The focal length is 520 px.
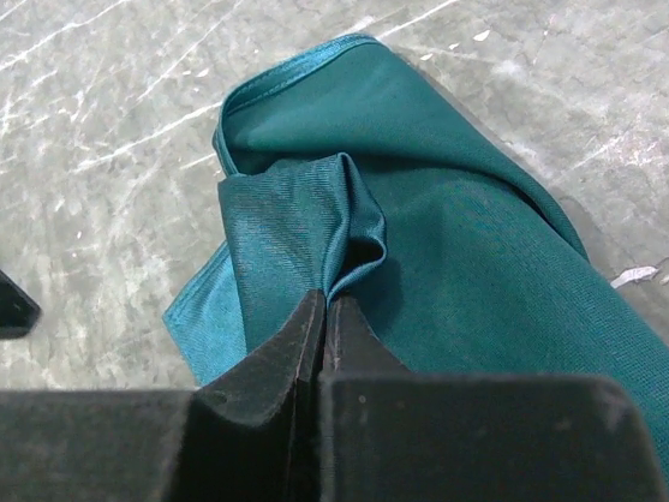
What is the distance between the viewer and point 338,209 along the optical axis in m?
0.158

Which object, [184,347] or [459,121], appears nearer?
[459,121]

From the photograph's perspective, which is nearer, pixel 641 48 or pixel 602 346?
pixel 602 346

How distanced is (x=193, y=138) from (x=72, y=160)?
9.6 cm

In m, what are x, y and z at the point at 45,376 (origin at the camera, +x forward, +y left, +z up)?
(0.237, 0.129, -0.056)

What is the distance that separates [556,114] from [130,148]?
0.686ft

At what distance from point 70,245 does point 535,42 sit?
0.232 metres

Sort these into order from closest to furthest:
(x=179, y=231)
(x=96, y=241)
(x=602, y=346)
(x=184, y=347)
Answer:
(x=602, y=346) → (x=184, y=347) → (x=179, y=231) → (x=96, y=241)

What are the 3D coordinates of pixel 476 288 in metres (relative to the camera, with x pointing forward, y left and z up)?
(0.140, -0.038, -0.010)

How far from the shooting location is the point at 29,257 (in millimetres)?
282

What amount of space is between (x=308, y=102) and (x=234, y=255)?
6.3cm

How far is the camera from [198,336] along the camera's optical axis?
0.192m

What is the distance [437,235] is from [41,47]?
0.374 metres

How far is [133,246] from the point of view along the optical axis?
23.9cm

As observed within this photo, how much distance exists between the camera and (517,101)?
166mm

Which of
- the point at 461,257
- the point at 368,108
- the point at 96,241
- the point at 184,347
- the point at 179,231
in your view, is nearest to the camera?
the point at 461,257

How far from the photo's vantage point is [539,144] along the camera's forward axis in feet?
0.510

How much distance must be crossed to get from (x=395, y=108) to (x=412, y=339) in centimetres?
7.4

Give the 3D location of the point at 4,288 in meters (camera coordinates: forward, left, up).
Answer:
(0.154, 0.096, -0.011)

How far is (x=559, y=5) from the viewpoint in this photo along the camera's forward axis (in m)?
0.171

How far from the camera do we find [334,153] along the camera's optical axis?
0.177 meters

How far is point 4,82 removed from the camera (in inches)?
15.72

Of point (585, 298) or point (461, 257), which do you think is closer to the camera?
point (585, 298)
